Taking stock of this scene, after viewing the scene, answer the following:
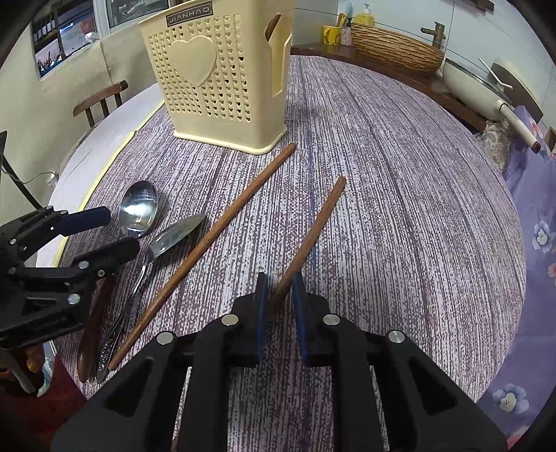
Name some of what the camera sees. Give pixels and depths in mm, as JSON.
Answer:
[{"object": "holder", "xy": [222, 77], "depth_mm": 138}]

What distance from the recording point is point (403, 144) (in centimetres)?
21.7

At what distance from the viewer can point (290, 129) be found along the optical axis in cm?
22.3

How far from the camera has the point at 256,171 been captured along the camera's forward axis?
0.600 feet

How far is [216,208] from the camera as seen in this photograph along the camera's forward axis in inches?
6.32

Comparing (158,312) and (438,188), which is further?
(438,188)

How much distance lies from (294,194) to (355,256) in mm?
67

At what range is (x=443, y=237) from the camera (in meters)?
0.144

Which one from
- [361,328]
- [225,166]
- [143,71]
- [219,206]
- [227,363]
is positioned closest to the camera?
[227,363]

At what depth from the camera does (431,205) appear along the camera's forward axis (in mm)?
164

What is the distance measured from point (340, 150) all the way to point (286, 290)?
151 millimetres

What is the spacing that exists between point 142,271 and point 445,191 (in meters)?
0.284

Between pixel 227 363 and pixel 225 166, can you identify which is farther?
pixel 225 166

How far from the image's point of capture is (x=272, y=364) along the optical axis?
0.100 metres

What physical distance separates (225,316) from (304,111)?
0.847 feet

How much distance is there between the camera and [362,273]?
0.130 metres

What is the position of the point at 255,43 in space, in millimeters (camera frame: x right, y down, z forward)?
(-16, -124, 107)

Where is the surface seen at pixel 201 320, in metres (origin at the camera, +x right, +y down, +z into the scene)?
(-0.046, 0.057, 0.113)
